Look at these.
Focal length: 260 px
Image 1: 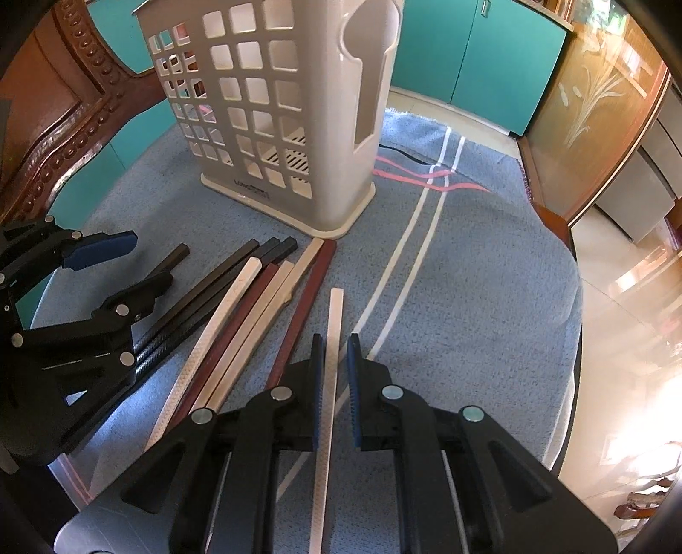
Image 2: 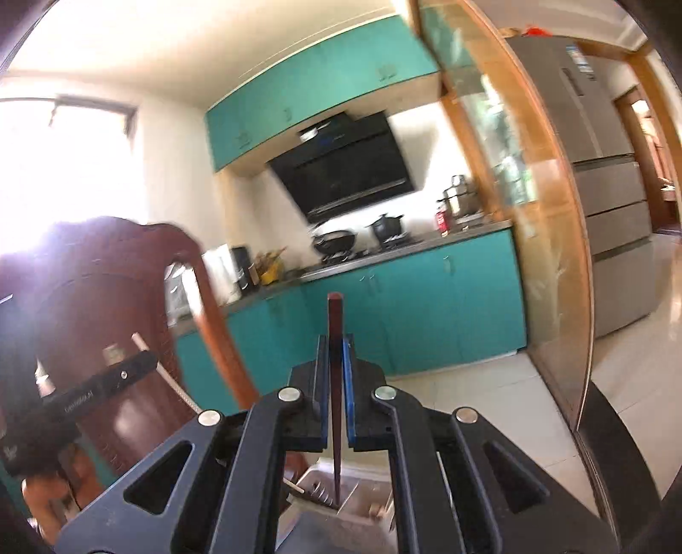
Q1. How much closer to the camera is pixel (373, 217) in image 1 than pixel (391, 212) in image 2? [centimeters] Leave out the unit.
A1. 168.7

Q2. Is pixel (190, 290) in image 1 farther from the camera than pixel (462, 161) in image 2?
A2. no

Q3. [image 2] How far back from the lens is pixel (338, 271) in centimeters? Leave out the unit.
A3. 151.1

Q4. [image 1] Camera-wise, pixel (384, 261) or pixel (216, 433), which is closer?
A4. pixel (216, 433)

